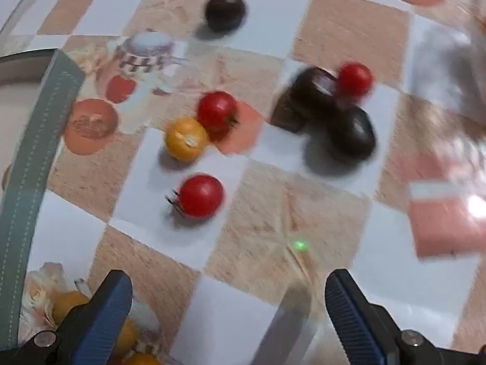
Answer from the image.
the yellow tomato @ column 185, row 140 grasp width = 21 millimeters.
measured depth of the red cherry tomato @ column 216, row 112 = 151 millimeters.
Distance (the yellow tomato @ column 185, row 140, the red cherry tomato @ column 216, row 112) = 21 millimeters.
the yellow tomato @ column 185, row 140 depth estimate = 151 millimeters.
